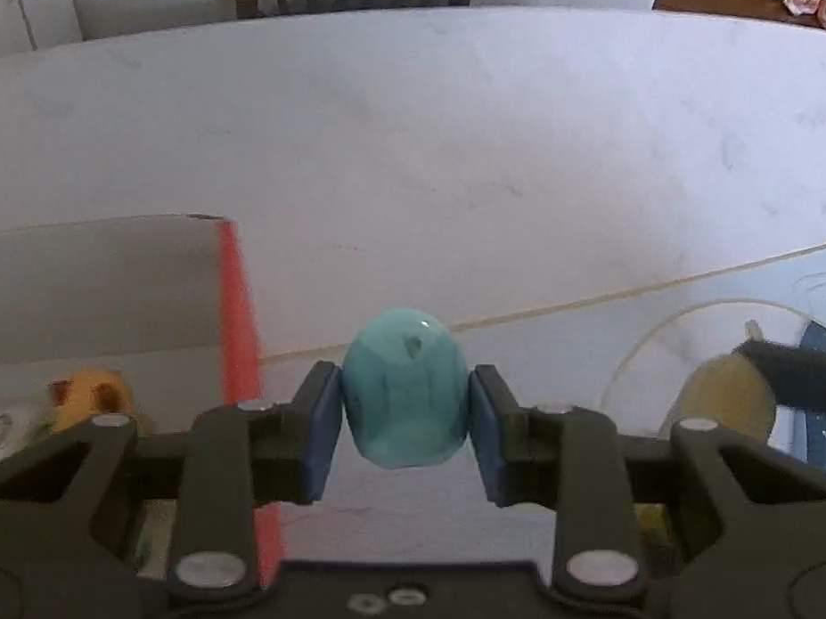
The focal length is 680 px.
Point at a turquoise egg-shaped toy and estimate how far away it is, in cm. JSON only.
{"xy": [405, 373], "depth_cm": 13.0}
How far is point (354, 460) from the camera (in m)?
0.317
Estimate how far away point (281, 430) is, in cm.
10.3
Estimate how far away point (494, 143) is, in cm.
45.3
